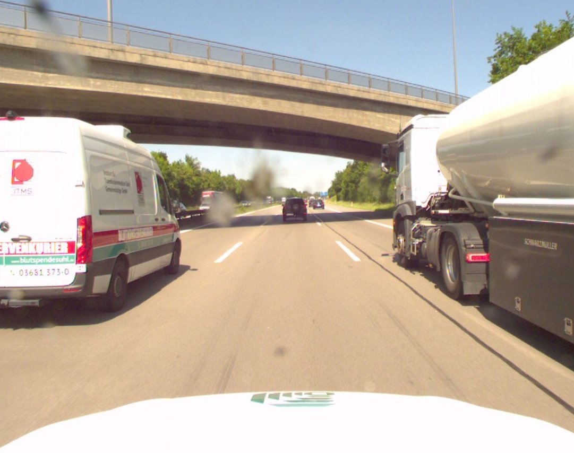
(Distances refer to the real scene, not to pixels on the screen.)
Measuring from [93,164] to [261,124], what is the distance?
1060 inches

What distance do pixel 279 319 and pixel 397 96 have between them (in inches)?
1219

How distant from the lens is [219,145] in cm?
4151

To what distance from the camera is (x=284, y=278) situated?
395 inches

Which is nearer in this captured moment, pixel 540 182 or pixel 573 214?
pixel 573 214

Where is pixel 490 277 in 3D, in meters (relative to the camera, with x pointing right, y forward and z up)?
(2.46, 6.29, -0.60)

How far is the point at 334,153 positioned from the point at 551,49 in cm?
4343

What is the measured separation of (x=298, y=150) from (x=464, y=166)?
39.5 m

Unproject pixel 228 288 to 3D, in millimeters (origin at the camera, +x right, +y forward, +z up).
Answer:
(-1020, 9012, -1050)

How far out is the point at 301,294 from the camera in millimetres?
8289

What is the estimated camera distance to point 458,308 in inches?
280

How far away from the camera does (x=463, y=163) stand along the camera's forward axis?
8143mm

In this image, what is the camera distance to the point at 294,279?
9.92m

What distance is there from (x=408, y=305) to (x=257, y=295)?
2.36 meters

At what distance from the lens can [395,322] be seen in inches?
250

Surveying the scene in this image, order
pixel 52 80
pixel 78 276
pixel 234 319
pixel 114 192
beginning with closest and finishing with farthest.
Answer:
pixel 78 276 < pixel 234 319 < pixel 114 192 < pixel 52 80

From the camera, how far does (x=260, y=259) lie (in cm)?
1325

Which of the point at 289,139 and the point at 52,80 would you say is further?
the point at 289,139

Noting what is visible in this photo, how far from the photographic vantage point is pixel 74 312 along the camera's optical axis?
19.0 ft

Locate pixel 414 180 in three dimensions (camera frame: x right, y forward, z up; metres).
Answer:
(2.60, 10.40, 0.92)

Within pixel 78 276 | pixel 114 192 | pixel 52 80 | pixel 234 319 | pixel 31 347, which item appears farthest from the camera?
pixel 52 80

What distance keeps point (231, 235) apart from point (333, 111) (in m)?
12.4

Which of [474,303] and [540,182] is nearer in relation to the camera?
[540,182]
